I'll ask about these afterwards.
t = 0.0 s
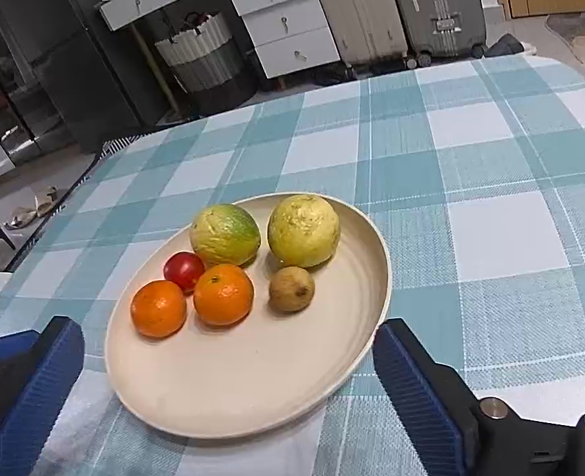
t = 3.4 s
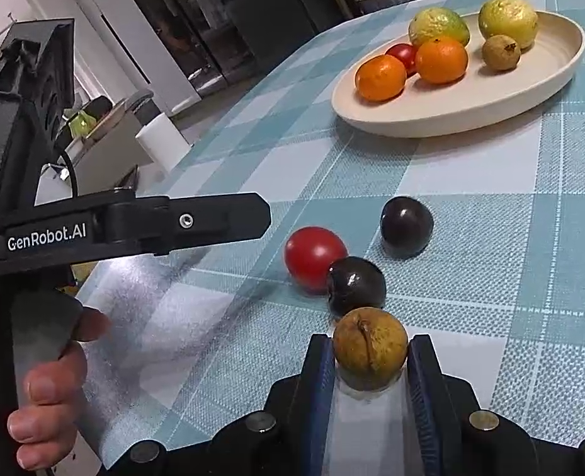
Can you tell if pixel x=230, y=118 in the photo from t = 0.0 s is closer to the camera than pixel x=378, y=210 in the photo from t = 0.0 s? no
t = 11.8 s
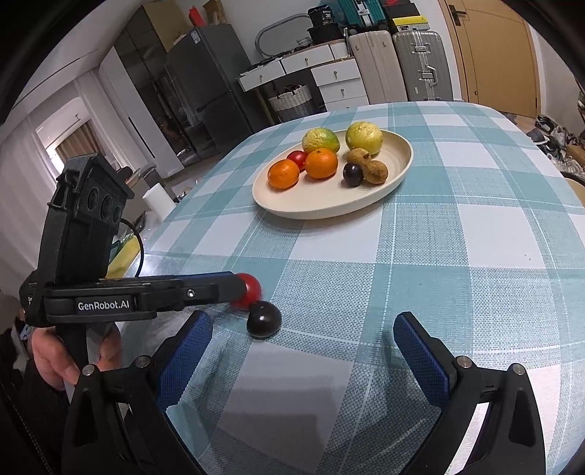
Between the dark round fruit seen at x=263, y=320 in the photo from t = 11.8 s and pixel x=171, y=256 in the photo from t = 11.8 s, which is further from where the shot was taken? pixel x=171, y=256 in the photo from t = 11.8 s
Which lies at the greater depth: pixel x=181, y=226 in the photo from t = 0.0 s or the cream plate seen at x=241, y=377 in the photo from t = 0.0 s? pixel x=181, y=226 in the photo from t = 0.0 s
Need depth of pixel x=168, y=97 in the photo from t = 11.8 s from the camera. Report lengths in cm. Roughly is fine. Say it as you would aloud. one hundred ninety-eight centimetres
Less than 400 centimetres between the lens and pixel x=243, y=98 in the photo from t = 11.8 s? yes
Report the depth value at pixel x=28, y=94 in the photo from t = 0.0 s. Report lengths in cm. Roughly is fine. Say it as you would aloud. two hundred thirty-two centimetres
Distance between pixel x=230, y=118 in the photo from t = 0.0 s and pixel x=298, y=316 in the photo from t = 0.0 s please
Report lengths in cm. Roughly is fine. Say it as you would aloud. forty-one centimetres
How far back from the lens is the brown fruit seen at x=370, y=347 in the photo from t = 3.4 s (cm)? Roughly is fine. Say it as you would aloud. twelve centimetres
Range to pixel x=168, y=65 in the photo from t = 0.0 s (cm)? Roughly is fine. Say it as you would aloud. two hundred eleven centimetres
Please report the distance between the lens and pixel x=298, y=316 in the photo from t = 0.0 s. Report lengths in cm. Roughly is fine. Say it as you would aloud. twenty-eight centimetres
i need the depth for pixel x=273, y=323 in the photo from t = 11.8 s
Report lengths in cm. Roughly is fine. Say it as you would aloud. sixteen centimetres
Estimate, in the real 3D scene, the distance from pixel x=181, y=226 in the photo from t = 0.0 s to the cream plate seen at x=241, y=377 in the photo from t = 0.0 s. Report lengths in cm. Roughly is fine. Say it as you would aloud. twenty-two centimetres
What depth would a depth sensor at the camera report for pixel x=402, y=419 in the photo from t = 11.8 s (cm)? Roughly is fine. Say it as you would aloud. ten centimetres
